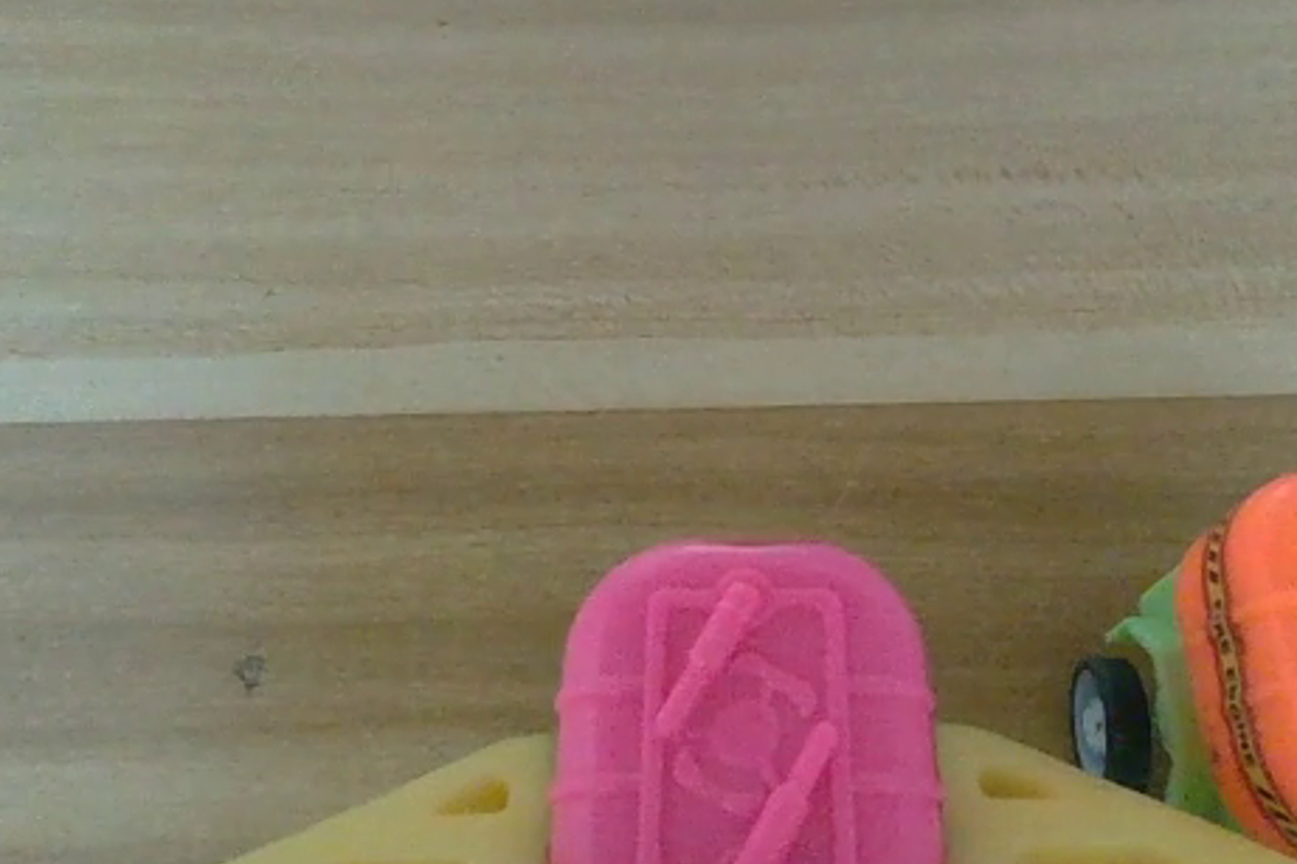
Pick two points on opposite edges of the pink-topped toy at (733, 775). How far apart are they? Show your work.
Real size ≈ 2.4 cm
Endpoints: (555, 775), (938, 775)
Apparent size = 938 - 555 = 383 px
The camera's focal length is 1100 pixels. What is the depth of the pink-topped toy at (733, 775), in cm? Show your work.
Depth = focal length × real size / apparent size = 1100 × 2.4 / 383 = 6.9 cm
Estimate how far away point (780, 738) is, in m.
0.07
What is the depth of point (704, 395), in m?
0.13
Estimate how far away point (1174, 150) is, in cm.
14.6
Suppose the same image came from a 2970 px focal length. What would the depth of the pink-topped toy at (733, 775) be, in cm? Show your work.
Depth = focal length × real size / apparent size = 2970 × 2.4 / 383 = 18.6 cm
